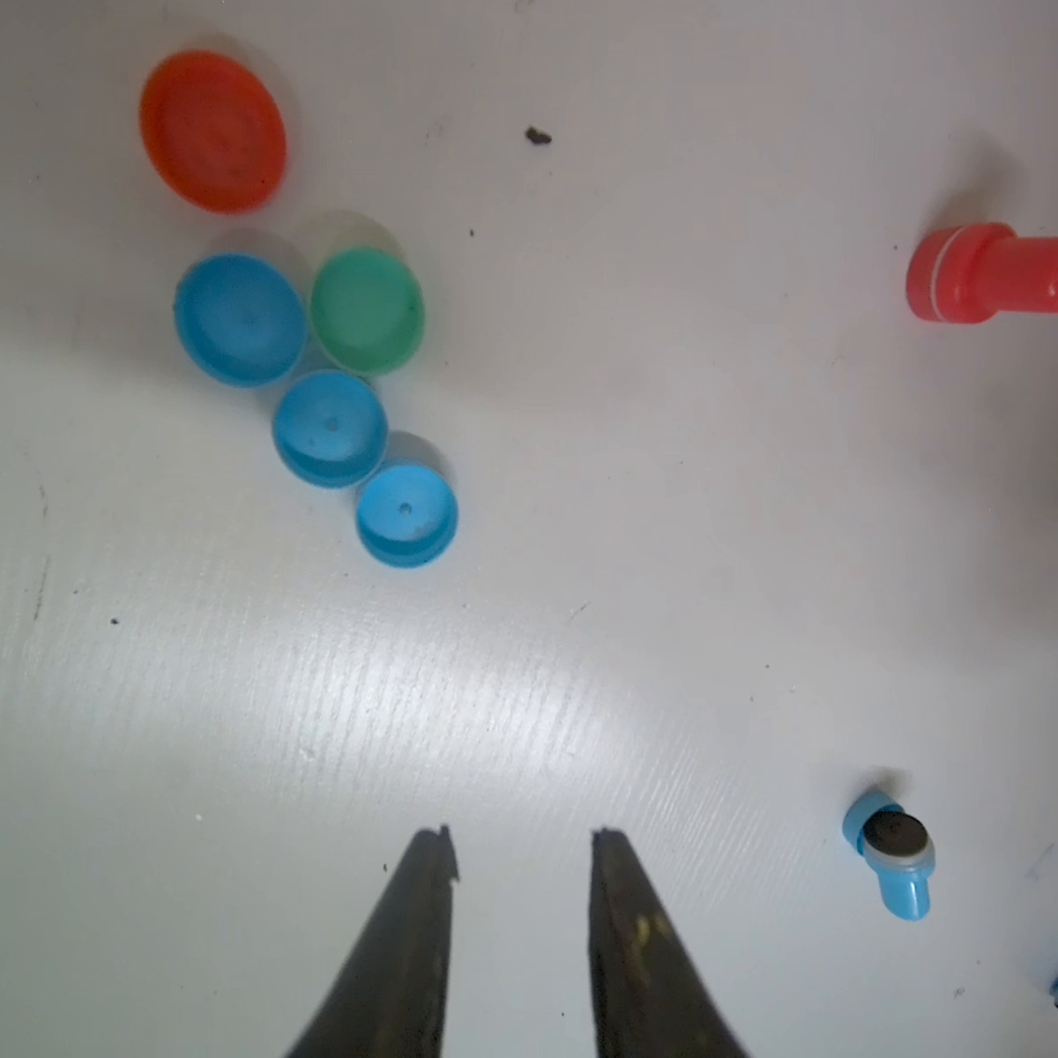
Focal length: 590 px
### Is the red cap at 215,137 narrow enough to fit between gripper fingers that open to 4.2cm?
yes

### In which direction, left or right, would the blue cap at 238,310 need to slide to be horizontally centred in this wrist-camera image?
right

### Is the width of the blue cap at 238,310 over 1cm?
yes

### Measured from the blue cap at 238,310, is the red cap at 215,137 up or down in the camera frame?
up

